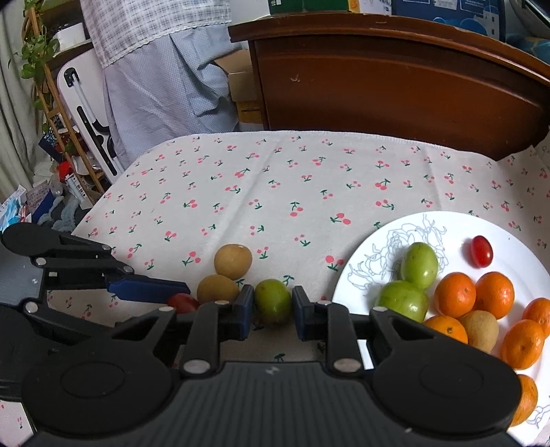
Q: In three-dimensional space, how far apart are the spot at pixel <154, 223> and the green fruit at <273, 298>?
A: 17.6 cm
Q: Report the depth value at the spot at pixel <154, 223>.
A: 24.9 cm
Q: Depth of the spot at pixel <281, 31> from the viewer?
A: 26.3 cm
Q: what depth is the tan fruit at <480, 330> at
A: 10.2 cm
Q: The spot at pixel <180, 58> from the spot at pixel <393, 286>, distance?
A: 58.4 cm
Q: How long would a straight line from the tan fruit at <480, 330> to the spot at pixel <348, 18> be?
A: 32.7 cm
